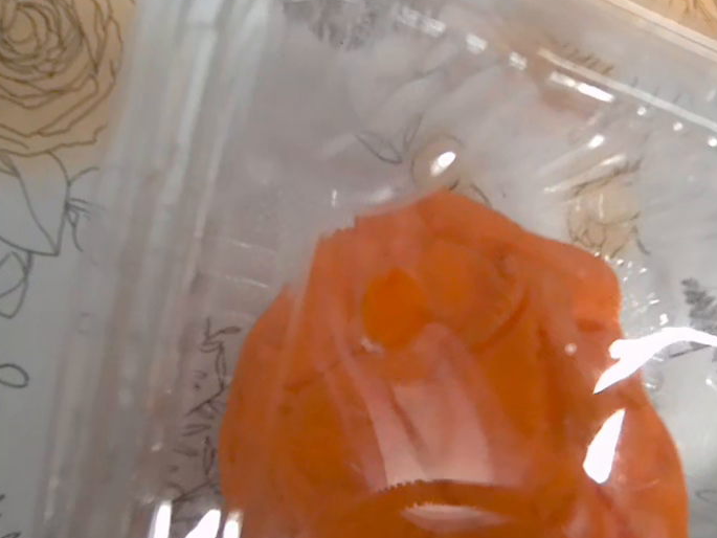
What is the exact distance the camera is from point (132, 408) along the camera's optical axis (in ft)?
0.417

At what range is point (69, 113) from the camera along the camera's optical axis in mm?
125

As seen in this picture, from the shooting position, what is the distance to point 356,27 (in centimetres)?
13.7

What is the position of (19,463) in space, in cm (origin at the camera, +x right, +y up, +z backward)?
(-5.8, -3.2, -12.2)

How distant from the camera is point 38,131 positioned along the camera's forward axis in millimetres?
124

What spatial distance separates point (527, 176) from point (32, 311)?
0.315 ft

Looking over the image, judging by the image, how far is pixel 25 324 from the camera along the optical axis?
123 mm

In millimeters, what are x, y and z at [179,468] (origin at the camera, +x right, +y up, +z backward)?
(-33, -35, -129)

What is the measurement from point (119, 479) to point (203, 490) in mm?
15

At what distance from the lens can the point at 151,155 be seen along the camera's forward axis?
128mm

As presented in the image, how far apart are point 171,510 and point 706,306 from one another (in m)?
0.122

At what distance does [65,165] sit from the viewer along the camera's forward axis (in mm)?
125

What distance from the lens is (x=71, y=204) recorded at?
0.410 feet

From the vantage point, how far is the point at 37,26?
4.89 inches

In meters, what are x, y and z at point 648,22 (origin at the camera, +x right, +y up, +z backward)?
(0.062, 0.049, -0.153)
